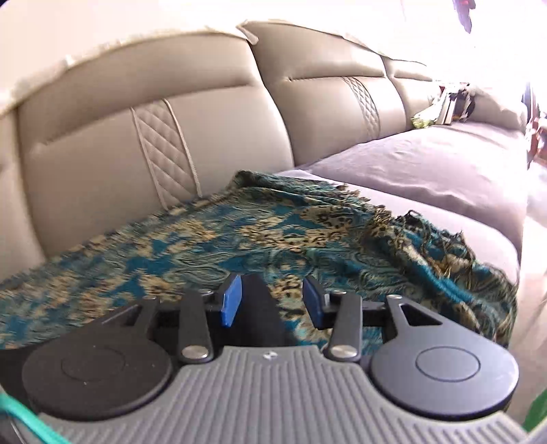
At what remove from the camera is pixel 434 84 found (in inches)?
45.17

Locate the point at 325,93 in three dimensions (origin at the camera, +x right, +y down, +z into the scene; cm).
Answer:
(15.6, -35.8, 67.7)

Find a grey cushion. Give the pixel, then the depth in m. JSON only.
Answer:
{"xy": [427, 164], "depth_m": 0.486}

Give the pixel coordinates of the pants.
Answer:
(256, 307)

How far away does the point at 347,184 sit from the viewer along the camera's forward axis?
48.2 cm

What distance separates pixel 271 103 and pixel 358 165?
0.261 meters

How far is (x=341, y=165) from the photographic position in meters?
0.590

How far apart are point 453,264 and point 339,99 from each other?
2.114ft

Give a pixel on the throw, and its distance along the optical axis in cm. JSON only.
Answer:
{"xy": [239, 239], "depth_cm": 29.5}

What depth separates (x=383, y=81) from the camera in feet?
2.833

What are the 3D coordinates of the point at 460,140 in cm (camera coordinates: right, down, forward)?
(57.9, -22.9, 60.3)

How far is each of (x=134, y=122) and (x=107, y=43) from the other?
9.14 inches

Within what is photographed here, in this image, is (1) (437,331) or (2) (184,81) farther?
(2) (184,81)

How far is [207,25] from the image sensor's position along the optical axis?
506mm

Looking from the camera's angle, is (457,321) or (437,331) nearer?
(437,331)

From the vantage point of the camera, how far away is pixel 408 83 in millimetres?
980

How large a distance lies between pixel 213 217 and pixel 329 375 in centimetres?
33.6

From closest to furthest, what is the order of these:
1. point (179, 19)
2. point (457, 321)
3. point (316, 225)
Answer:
point (457, 321), point (316, 225), point (179, 19)

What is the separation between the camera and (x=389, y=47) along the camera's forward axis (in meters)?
0.922

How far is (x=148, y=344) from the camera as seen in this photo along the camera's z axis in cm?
5.5
